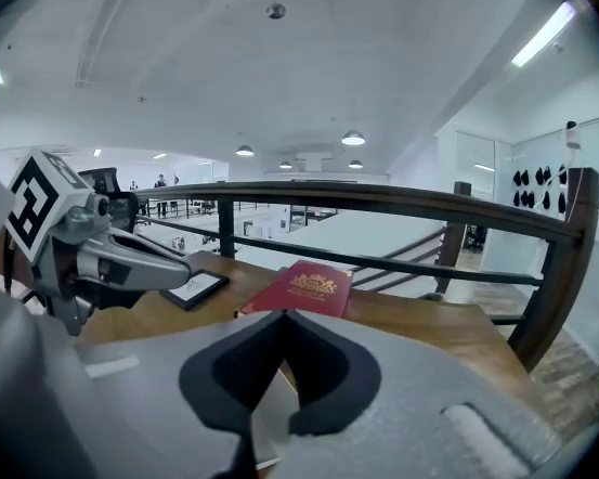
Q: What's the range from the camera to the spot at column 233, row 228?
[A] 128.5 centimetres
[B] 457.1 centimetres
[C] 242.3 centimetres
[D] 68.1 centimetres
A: D
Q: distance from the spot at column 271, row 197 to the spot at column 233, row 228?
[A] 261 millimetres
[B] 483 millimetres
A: A
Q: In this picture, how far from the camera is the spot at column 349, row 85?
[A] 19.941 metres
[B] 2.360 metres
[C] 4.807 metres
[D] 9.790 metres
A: B
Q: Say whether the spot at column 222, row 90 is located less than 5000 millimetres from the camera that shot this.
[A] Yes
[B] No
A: A
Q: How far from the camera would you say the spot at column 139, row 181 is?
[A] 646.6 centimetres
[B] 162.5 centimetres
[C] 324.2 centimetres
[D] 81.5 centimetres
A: C
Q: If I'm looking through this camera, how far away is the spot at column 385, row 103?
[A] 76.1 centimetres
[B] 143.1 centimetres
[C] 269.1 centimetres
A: C
